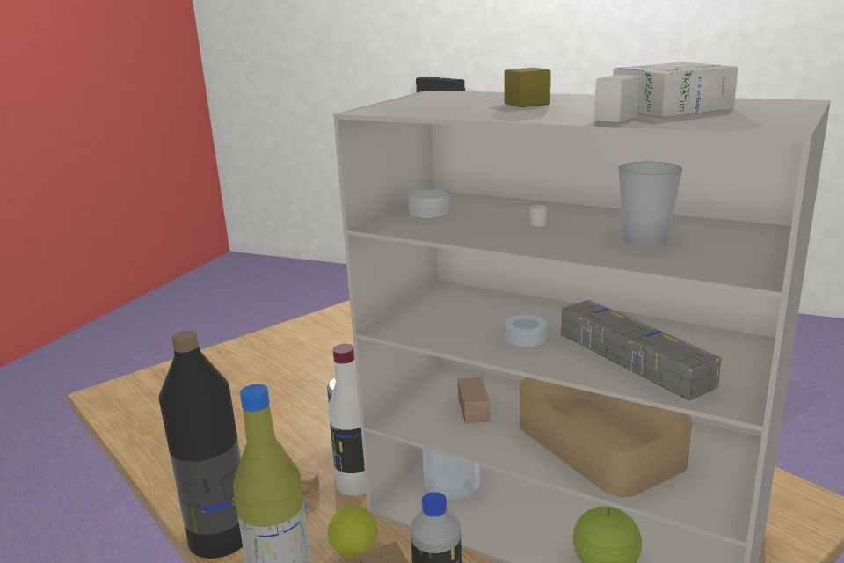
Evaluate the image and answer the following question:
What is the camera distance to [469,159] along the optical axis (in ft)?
3.365

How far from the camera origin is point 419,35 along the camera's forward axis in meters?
3.793

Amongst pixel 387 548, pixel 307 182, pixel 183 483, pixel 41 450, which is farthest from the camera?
pixel 307 182

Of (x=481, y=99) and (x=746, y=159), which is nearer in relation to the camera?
(x=746, y=159)

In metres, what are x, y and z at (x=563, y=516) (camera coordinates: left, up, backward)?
(-0.199, -0.329, -1.027)

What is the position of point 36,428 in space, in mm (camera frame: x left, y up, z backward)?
(1503, -574, -2864)

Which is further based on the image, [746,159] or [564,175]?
[564,175]

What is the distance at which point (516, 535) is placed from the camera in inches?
39.25

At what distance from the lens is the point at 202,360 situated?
926mm

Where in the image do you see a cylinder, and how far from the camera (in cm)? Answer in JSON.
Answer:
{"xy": [309, 479], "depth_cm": 110.2}

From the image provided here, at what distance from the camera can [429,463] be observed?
1.067m

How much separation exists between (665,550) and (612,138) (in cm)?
53.6

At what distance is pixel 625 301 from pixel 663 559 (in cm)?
33.4

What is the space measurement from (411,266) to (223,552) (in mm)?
466

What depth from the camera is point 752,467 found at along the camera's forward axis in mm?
884

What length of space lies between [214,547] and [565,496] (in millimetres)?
495

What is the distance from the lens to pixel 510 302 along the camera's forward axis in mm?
1030

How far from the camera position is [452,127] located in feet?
3.353
